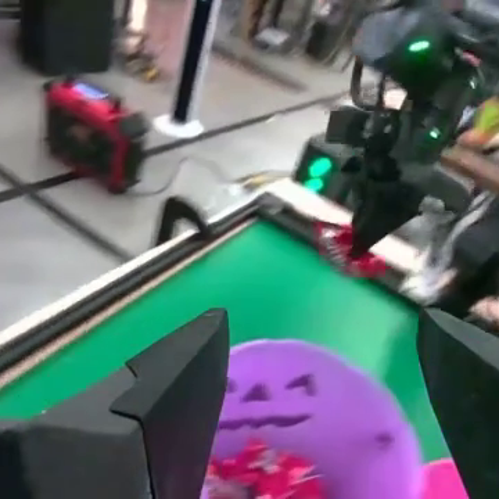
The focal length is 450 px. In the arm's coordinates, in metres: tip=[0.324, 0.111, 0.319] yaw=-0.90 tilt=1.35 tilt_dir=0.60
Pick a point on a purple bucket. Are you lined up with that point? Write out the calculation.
Purple bucket: pixel (305, 402)
Going straight down, the gripper lands: below the image
Gap right in the image ≈ 0.080 m
Gap up in the image ≈ 0.188 m
Image right, in the arm's axes = (cos(yaw), sin(yaw)) = (cos(-0.90), sin(-0.90)) = (0.622, -0.783)
Image up, in the arm's axes = (-sin(yaw), cos(yaw)) = (0.783, 0.622)
Move = gap right × image right + gap up × image up = 0.080 × (0.622, -0.783) + 0.188 × (0.783, 0.622) = (0.197, 0.054) m
Goal = tip + move = (0.324, 0.111) + (0.197, 0.054) = (0.521, 0.165) m
Length of the move = √(0.197² + 0.054²) = 0.204 m
Lined up (within 0.02 m)? 0.204 ≥ 0.02, so no
